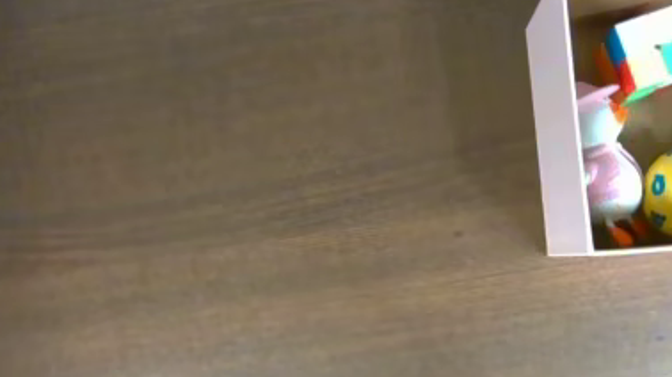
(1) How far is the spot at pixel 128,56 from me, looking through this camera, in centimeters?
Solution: Around 50.3 cm.
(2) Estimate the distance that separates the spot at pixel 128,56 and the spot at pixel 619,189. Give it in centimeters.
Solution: 40.1 cm
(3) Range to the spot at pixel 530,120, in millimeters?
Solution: Maybe 455 mm.
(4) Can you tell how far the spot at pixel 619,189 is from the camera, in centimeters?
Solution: I'd say 39.2 cm.
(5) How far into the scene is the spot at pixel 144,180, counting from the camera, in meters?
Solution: Estimated at 0.487 m.
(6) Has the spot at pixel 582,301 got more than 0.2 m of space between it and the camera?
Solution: Yes
